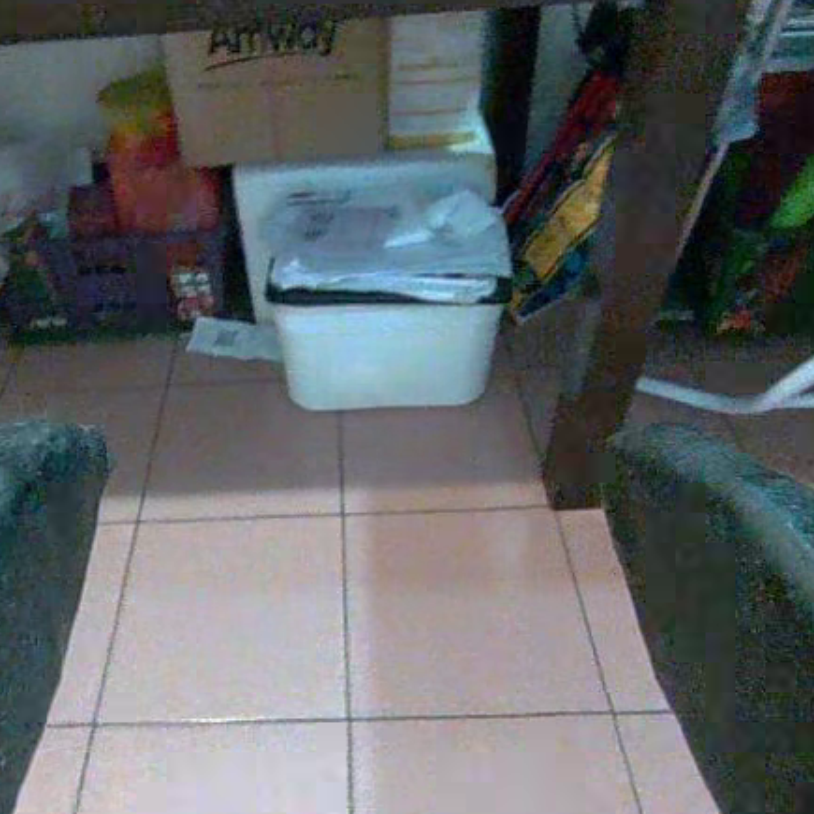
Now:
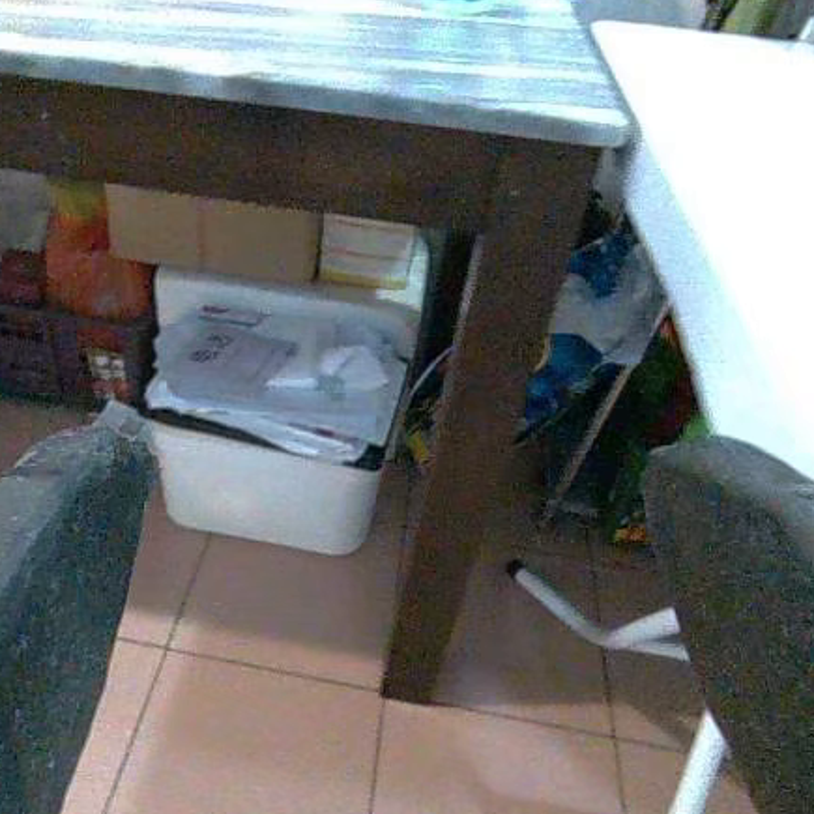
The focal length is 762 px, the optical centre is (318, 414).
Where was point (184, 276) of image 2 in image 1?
[262, 169]
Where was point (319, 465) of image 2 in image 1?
[452, 309]
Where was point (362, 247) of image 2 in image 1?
[427, 104]
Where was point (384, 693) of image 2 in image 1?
[553, 506]
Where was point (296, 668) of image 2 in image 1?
[467, 504]
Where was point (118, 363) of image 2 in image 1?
[202, 277]
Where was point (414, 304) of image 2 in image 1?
[487, 151]
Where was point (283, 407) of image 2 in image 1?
[407, 262]
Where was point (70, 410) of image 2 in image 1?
[158, 337]
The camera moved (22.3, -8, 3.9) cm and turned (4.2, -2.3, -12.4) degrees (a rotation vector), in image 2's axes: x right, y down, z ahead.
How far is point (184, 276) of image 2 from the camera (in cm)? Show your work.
Same point in image 1: (262, 169)
Lens distortion: small
With the camera's turn undone = (262, 169) rotated by (-4.2, 2.3, 12.4) degrees = (340, 226)
Parallax in x = 340 − 184 = 156 px
Pixels from centre = 340 − 318 = 22 px
Depth = (focal length × move right − pixels from centre × move ahead) / parallax = (762 × 22.3 − 22 × 3.9) / 156 = (16992.6 − 85.8) / 156 = 16906.8 / 156 = 108.4 cm
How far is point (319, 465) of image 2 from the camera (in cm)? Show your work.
Same point in image 1: (452, 309)
Lens distortion: small
With the camera's turn undone = (452, 309) rotated by (-4.2, 2.3, 12.4) degrees = (496, 399)
Parallax in x = 496 − 319 = 177 px
Pixels from centre = 496 − 318 = 178 px
Depth = (focal length × move right − pixels from centre × move ahead) / parallax = (762 × 22.3 − 178 × 3.9) / 177 = (16992.6 − 694.2) / 177 = 16298.4 / 177 = 92.1 cm
